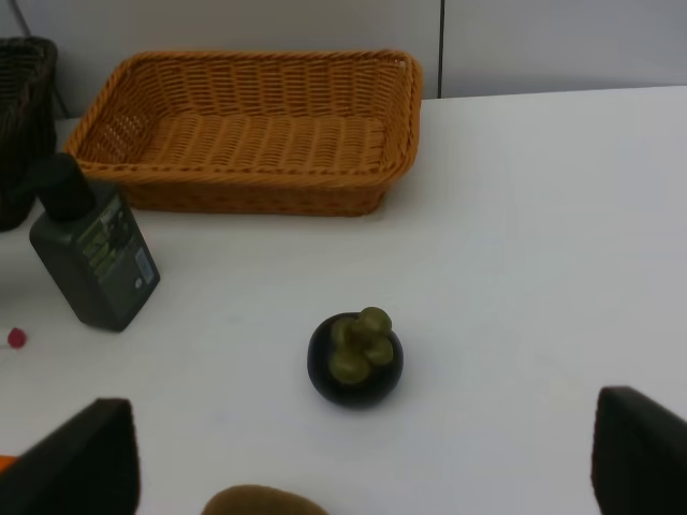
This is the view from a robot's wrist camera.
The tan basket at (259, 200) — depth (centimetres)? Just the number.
55.9
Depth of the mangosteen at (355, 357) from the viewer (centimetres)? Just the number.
40.4
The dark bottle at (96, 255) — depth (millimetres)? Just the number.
445
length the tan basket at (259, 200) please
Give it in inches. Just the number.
12.6
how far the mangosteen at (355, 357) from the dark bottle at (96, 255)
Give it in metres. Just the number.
0.192
